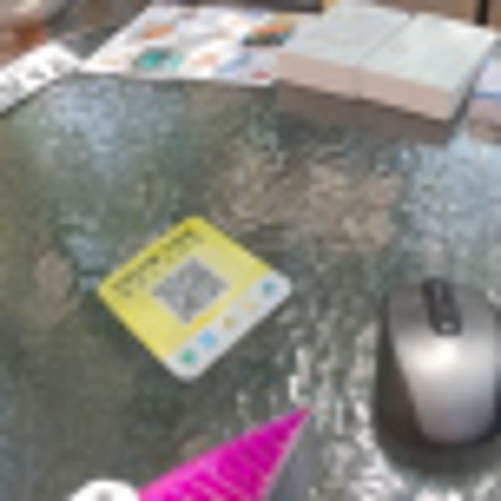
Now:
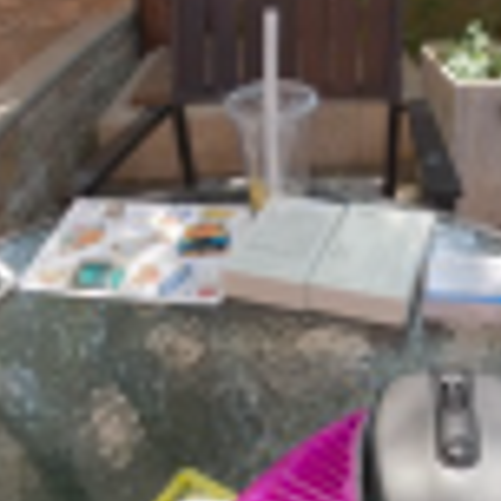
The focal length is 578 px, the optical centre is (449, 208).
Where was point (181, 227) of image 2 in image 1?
[249, 27]
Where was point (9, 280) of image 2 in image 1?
[72, 63]
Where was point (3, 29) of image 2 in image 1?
out of view
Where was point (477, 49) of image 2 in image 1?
out of view
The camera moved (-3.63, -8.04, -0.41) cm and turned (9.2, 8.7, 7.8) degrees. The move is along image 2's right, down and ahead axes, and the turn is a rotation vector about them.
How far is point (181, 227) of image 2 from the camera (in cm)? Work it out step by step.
In image 1: (249, 27)
Lens distortion: too large to triangulate
Estimated depth ≈ 51.4 cm
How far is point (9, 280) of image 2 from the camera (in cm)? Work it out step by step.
In image 1: (72, 63)
Lens distortion: too large to triangulate
Estimated depth ≈ 41.3 cm
